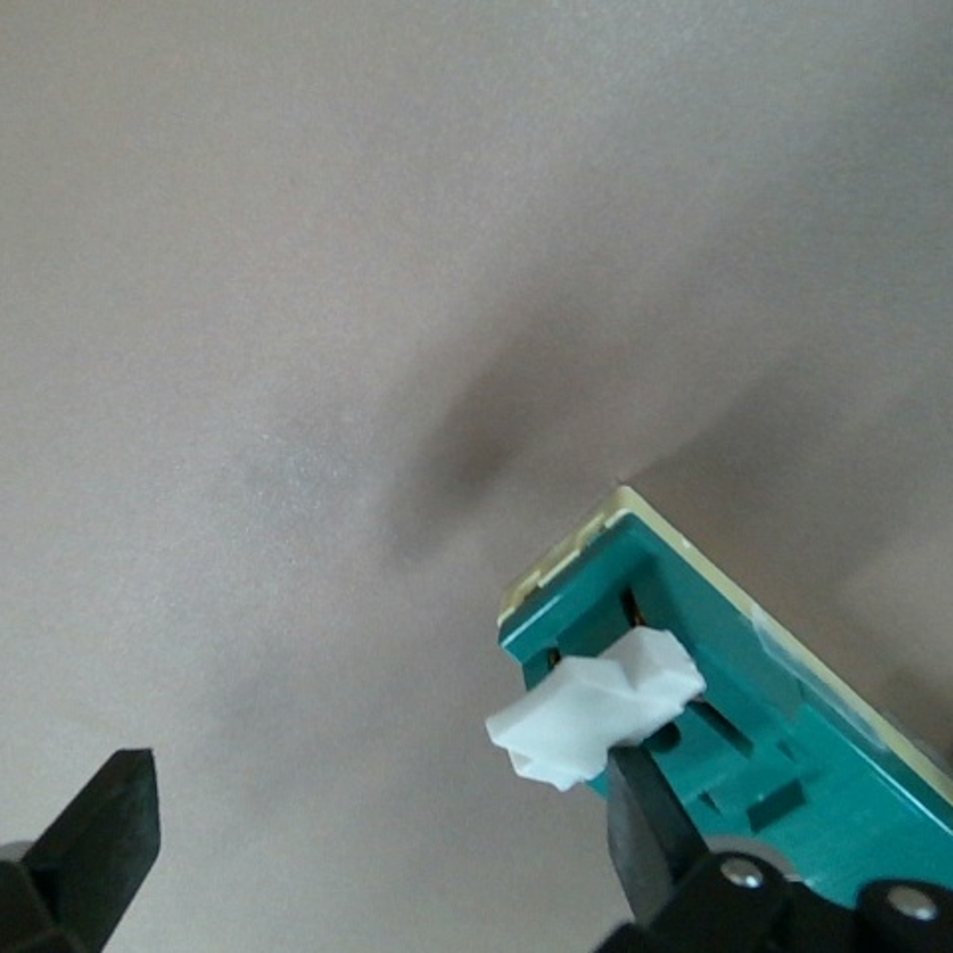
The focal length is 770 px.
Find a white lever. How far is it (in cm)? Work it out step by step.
Location: (598, 715)
Edge pixels: (513, 768), (680, 643)
Size in pixels = √((680 − 513)² + (768 − 643)²) = 209 px
True size ≈ 4.1 cm
Depth = focal length × true size ÷ size in pixels = 770 × 4.1 ÷ 209 = 15.1 cm
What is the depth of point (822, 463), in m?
0.173
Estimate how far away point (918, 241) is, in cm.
15.4
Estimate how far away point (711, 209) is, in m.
0.160
